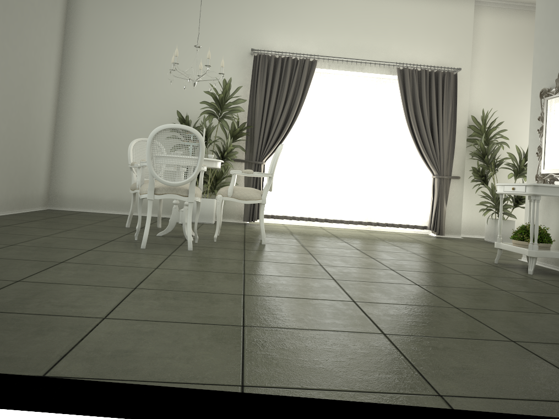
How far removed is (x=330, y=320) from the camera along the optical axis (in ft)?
7.68

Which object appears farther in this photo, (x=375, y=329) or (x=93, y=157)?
(x=93, y=157)

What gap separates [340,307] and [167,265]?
54.7 inches

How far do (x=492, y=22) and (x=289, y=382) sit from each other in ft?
26.8

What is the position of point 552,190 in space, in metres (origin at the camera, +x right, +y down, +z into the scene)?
(2.41, -0.17, 4.31)

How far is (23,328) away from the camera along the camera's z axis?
1.89 metres

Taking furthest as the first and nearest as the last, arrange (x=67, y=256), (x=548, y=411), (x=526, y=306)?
(x=67, y=256), (x=526, y=306), (x=548, y=411)

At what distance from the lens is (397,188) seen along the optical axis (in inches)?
301

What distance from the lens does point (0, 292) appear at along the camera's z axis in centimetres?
237

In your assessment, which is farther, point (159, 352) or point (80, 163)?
point (80, 163)

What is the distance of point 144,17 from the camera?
7272mm

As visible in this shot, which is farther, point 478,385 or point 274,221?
point 274,221

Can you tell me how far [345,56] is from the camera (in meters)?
7.52

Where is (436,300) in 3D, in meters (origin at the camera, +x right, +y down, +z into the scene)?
(0.93, 0.54, 2.95)

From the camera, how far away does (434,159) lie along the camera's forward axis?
7.39 meters

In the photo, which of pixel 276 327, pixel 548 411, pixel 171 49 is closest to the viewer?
pixel 548 411

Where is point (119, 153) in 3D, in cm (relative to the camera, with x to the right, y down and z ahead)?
(-243, -86, 736)

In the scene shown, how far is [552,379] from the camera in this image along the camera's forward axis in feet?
5.86

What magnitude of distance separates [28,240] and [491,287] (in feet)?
12.0

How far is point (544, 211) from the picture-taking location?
5011 millimetres

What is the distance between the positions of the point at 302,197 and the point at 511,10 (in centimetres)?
480

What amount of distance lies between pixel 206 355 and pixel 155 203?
5.94m

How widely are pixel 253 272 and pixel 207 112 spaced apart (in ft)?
12.4
